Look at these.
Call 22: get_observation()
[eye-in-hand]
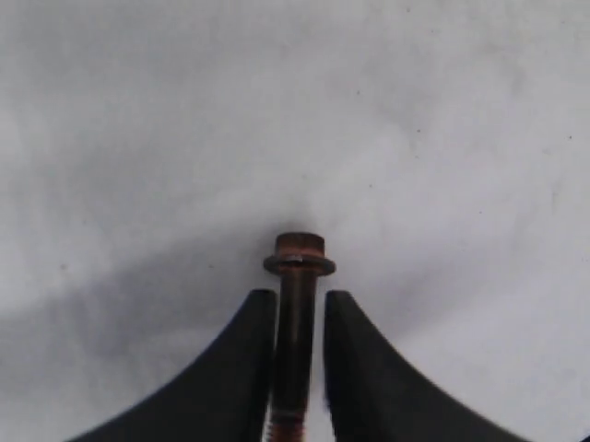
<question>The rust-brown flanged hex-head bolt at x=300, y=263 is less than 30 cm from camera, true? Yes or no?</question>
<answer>Yes</answer>
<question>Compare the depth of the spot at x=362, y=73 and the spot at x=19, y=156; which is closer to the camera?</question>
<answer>Between the spot at x=19, y=156 and the spot at x=362, y=73, the nearer to the camera turns out to be the spot at x=19, y=156.</answer>
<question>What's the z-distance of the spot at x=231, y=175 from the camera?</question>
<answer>The range from the camera to the spot at x=231, y=175 is 12.2 cm.</answer>
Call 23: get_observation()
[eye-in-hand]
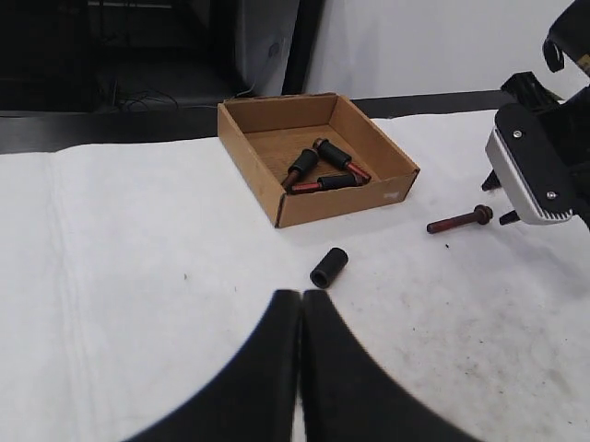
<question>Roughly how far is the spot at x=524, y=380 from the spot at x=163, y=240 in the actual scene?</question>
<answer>From the spot at x=524, y=380 to the spot at x=163, y=240 it is 28.8 cm.</answer>
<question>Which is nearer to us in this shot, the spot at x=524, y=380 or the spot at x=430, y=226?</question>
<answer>Of the spot at x=524, y=380 and the spot at x=430, y=226, the one in front from the camera's view is the spot at x=524, y=380.</answer>
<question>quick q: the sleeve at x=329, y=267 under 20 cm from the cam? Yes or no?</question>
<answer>No</answer>
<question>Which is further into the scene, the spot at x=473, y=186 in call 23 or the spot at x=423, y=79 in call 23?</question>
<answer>For the spot at x=473, y=186 in call 23 versus the spot at x=423, y=79 in call 23, the deeper object is the spot at x=423, y=79 in call 23.</answer>
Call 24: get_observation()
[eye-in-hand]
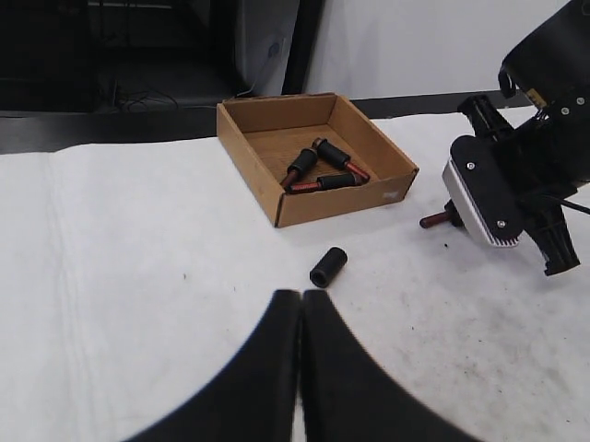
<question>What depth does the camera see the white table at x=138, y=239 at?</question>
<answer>The estimated depth of the white table at x=138, y=239 from the camera is 36.2 cm.</answer>
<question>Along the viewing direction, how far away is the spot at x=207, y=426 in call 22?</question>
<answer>The z-distance from the camera to the spot at x=207, y=426 in call 22 is 6.0 cm.</answer>
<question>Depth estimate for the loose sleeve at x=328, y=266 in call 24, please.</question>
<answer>Relative to the camera, the loose sleeve at x=328, y=266 in call 24 sits at a depth of 35.8 cm.</answer>
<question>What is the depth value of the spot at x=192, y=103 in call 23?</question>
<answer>The spot at x=192, y=103 in call 23 lies at roughly 194.2 cm from the camera.</answer>
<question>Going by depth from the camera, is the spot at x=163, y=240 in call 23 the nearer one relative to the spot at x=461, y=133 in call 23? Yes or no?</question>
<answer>Yes</answer>
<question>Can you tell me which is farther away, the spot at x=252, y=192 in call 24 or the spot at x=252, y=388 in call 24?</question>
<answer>Of the two, the spot at x=252, y=192 in call 24 and the spot at x=252, y=388 in call 24, the farther is the spot at x=252, y=192 in call 24.</answer>
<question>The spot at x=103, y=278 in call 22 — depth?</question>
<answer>From where the picture was taken, the spot at x=103, y=278 in call 22 is about 11.4 cm away.</answer>
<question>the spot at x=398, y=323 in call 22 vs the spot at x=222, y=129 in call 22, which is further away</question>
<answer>Of the spot at x=398, y=323 in call 22 and the spot at x=222, y=129 in call 22, the one sitting further away is the spot at x=398, y=323 in call 22.</answer>
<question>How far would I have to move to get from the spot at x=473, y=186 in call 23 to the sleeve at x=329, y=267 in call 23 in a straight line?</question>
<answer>The vector from the spot at x=473, y=186 in call 23 to the sleeve at x=329, y=267 in call 23 has a length of 24.4 cm.</answer>
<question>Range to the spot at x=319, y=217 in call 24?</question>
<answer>The spot at x=319, y=217 in call 24 sits 41.9 cm from the camera.</answer>
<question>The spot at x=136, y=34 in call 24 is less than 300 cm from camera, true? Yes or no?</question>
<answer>Yes</answer>
